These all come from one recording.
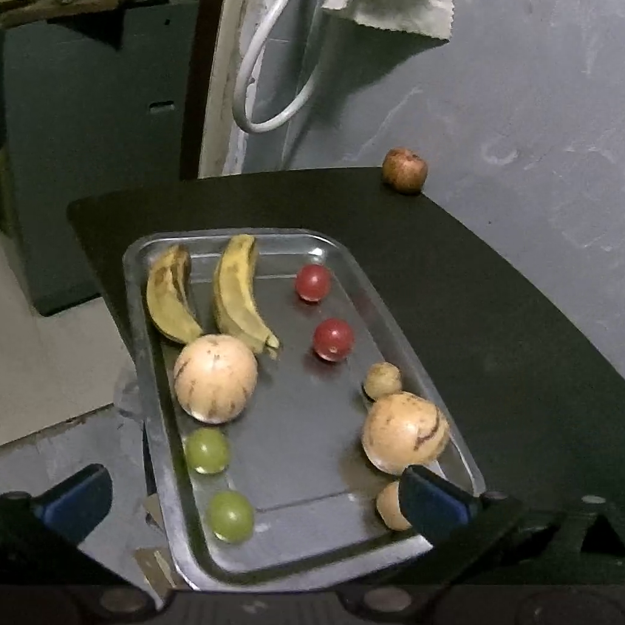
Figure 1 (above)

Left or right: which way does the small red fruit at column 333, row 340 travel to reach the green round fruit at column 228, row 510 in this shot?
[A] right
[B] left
B
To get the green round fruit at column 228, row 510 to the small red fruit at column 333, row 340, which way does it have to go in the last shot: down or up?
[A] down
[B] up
B
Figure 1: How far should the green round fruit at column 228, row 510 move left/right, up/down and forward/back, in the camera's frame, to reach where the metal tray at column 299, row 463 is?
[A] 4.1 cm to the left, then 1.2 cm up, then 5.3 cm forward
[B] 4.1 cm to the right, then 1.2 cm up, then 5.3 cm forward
B
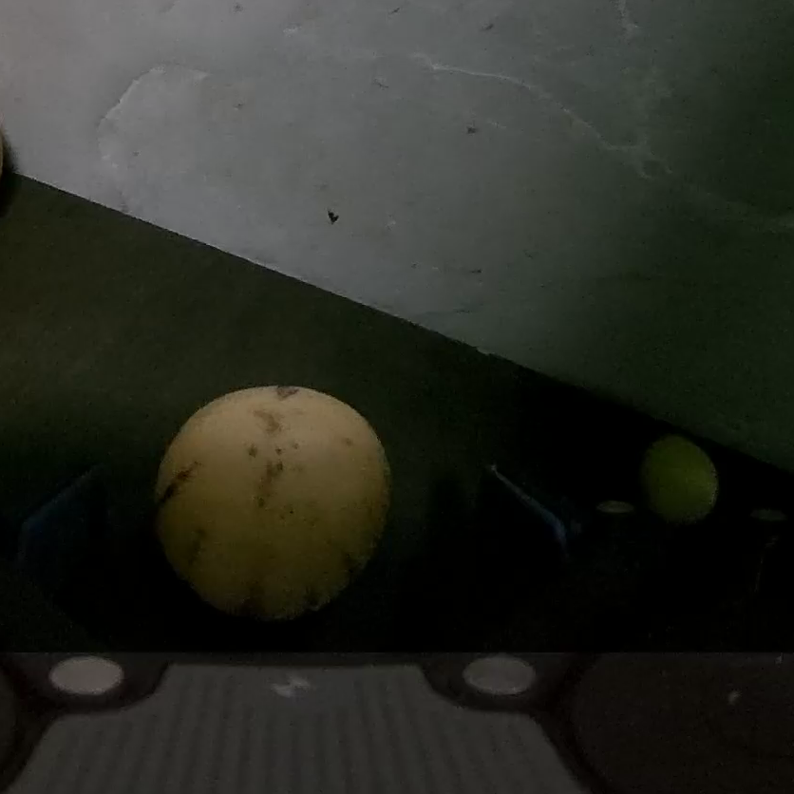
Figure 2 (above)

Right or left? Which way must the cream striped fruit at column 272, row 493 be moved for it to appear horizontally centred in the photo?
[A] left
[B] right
B
